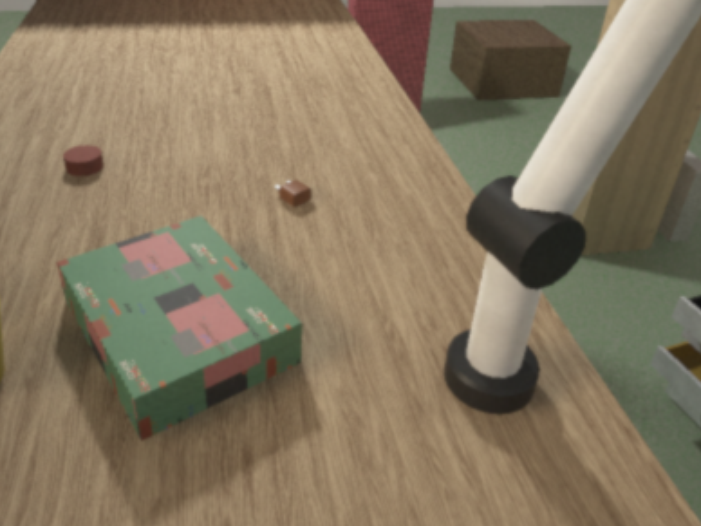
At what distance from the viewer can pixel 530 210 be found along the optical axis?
0.551 metres

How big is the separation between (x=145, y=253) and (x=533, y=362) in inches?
17.54

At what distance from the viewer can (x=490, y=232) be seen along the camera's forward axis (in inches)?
22.51

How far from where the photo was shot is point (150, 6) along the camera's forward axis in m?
1.691

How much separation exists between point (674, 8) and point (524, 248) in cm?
21.5

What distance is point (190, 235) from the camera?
78.1 cm

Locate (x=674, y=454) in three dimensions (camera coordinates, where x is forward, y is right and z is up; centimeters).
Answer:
(181.1, 87.2, -51.0)

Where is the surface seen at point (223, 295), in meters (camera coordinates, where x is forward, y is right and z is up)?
(0.700, -0.137, -0.034)

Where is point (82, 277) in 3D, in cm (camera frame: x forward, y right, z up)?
(71.0, -29.4, -1.5)

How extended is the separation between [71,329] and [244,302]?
0.672 feet

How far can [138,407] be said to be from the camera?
594mm

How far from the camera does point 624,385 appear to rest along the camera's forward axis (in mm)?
1995

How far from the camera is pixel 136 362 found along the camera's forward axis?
619 millimetres

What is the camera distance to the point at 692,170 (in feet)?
7.965

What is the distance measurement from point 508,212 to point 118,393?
0.412 metres

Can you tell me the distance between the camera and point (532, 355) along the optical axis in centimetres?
68.8
